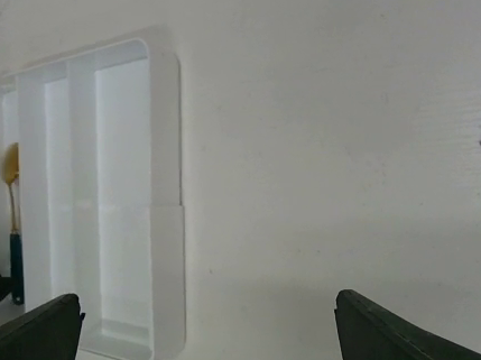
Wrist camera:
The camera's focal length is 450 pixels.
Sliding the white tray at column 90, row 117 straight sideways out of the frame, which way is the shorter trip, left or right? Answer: left
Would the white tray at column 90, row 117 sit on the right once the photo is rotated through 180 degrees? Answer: yes
